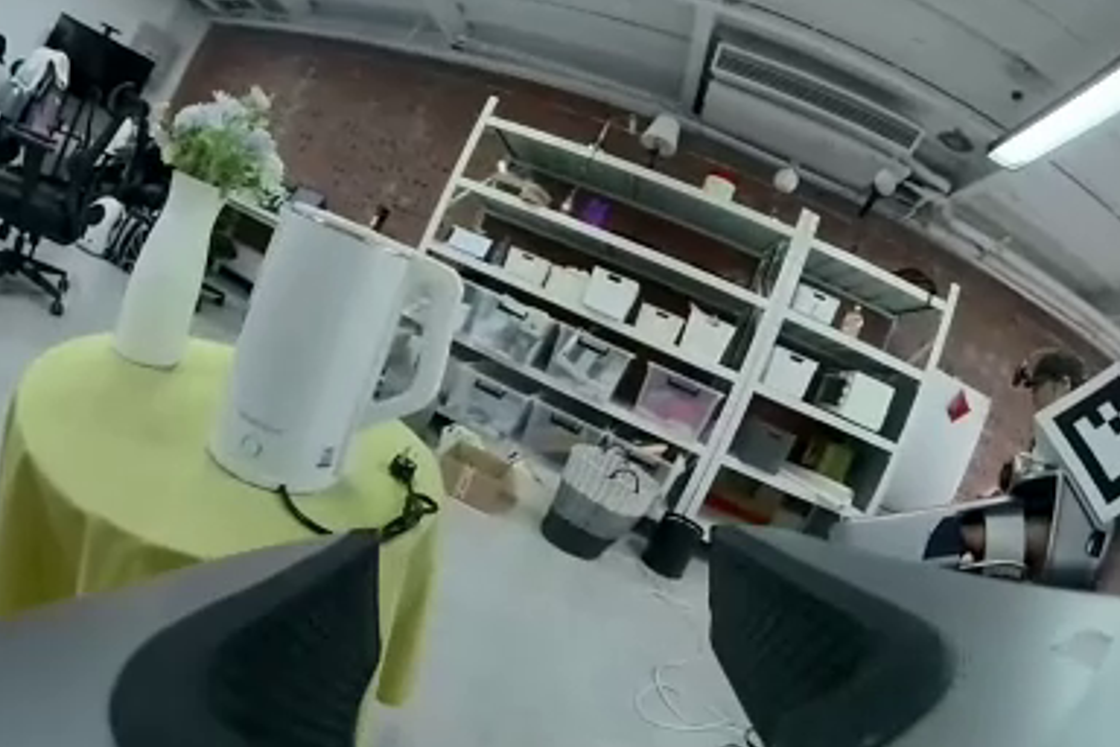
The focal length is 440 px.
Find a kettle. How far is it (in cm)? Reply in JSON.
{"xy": [331, 296], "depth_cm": 34.7}
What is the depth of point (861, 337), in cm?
255.4
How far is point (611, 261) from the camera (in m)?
2.778
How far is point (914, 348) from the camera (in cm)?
244.1
